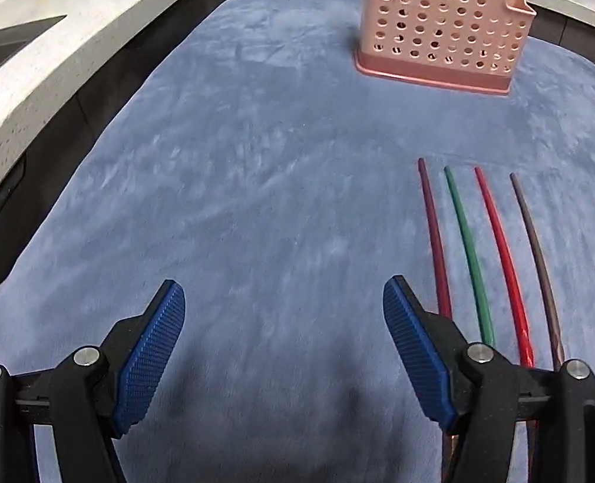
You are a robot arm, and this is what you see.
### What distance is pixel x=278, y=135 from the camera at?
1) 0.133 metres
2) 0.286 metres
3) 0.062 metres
2

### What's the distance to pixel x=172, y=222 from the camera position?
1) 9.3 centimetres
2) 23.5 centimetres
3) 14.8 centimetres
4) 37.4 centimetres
2

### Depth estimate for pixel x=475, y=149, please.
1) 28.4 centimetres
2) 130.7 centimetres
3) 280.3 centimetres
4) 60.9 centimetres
1

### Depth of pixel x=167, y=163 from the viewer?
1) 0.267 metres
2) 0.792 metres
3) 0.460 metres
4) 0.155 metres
1

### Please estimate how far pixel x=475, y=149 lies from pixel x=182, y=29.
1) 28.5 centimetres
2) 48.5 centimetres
2

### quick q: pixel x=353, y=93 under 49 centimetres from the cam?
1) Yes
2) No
1

